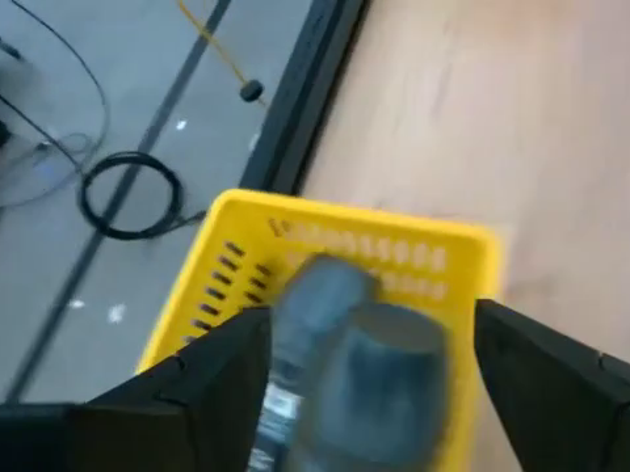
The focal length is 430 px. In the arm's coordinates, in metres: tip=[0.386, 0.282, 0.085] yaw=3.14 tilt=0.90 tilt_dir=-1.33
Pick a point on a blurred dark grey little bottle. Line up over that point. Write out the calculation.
Blurred dark grey little bottle: pixel (353, 354)
Going straight down, the gripper lands at: (381, 332)
Error right in the image ≈ -0.008 m
Error up in the image ≈ -0.005 m
Image right, in the arm's axes = (cos(yaw), sin(yaw)) = (cos(3.14), sin(3.14)) = (-1.000, 0.002)
Image up, in the arm's axes = (-sin(yaw), cos(yaw)) = (-0.002, -1.000)
Move = error right × image right + error up × image up = -0.008 × (-1.000, 0.002) + (-0.005) × (-0.002, -1.000) = (0.008, 0.005) m
New position = tip + move = (0.386, 0.282) + (0.008, 0.005) = (0.394, 0.287) m
Length of the move = √(0.008² + 0.005²) = 0.009 m
Already lined up (within 0.02 m)? 0.009 < 0.02, so yes
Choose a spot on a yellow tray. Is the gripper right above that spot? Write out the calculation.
Yellow tray: pixel (235, 236)
Going straight down, the gripper lands at: (381, 332)
Error right in the image ≈ -0.060 m
Error up in the image ≈ 0.051 m
Image right, in the arm's axes = (cos(yaw), sin(yaw)) = (cos(3.14), sin(3.14)) = (-1.000, 0.002)
Image up, in the arm's axes = (-sin(yaw), cos(yaw)) = (-0.002, -1.000)
Move = error right × image right + error up × image up = -0.060 × (-1.000, 0.002) + 0.051 × (-0.002, -1.000) = (0.060, -0.051) m
New position = tip + move = (0.386, 0.282) + (0.060, -0.051) = (0.446, 0.231) m
Length of the move = √(0.060² + (-0.051)²) = 0.079 m
Lined up (within 0.02 m)? 0.079 ≥ 0.02, so no
